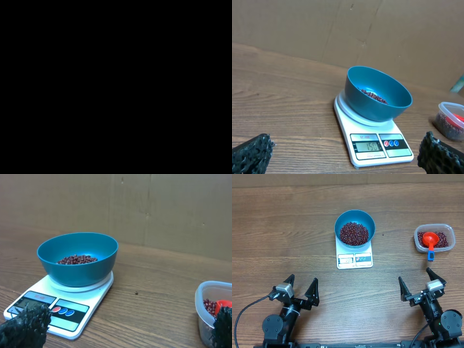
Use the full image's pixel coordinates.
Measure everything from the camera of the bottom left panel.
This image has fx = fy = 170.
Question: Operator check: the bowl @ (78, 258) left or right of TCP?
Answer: From what I can see, left.

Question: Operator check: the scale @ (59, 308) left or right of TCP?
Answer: From what I can see, left.

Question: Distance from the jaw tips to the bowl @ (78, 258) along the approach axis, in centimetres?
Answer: 30.3 cm or so.

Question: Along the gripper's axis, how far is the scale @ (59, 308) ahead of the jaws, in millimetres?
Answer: 171 mm ahead.

